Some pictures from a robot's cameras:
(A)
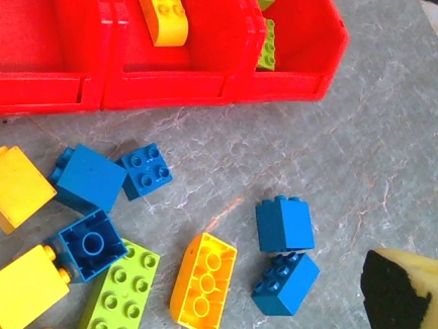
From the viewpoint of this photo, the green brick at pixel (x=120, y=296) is 24.9 cm away.
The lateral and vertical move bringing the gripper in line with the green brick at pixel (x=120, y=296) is 2.8 cm to the left and 13.4 cm down.
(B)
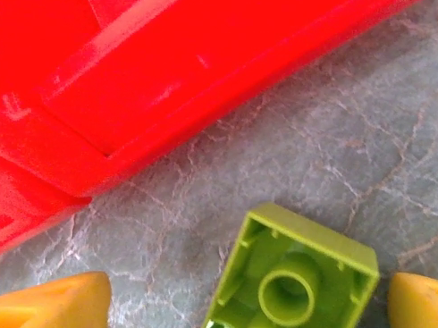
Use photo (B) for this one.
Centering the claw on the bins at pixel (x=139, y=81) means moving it 2.2 cm to the left and 5.6 cm up.
